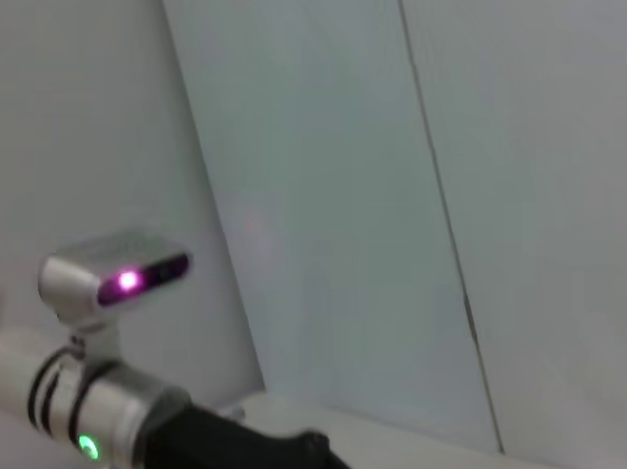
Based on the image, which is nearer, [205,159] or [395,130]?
[395,130]

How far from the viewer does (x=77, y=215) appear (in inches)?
35.18

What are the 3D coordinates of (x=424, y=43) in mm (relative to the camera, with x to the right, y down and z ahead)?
(91, -157, 649)

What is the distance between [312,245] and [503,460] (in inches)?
11.07

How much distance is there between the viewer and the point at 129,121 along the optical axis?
907 millimetres

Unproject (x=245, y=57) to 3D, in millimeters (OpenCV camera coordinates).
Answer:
(-70, -184, 814)

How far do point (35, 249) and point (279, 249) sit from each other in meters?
0.27

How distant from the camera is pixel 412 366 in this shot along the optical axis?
75.4 centimetres

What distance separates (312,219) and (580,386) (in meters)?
0.31

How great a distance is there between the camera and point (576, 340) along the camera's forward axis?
0.61 metres

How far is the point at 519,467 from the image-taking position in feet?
2.12

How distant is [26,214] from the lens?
0.87m

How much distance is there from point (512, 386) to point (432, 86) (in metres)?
0.26

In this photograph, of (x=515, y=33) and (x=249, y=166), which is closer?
(x=515, y=33)

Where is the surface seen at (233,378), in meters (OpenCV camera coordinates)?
(-0.098, 0.178, 0.978)

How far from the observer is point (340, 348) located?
2.717 ft

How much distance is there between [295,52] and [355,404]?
365 millimetres

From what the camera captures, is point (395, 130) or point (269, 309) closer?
point (395, 130)

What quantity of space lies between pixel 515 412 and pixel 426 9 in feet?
1.12

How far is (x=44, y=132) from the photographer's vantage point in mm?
871

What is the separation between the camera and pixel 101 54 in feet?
2.92
